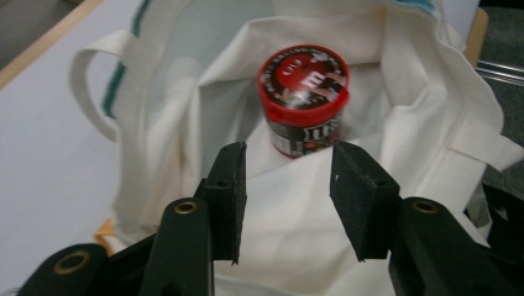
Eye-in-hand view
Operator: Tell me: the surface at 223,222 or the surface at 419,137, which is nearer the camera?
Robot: the surface at 223,222
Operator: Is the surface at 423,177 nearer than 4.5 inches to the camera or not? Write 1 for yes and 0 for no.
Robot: 0
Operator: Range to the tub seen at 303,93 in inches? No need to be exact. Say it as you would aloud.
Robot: seven inches
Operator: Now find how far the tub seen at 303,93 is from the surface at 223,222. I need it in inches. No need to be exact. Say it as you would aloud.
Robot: five inches
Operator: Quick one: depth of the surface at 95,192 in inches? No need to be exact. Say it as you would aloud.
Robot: ten inches
